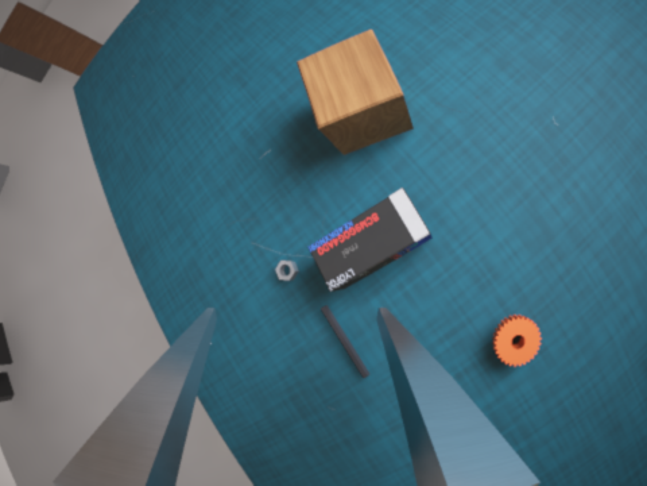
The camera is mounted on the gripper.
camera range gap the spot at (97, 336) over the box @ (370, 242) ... 49 inches
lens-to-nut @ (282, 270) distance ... 9 inches
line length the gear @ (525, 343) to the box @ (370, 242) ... 4 inches
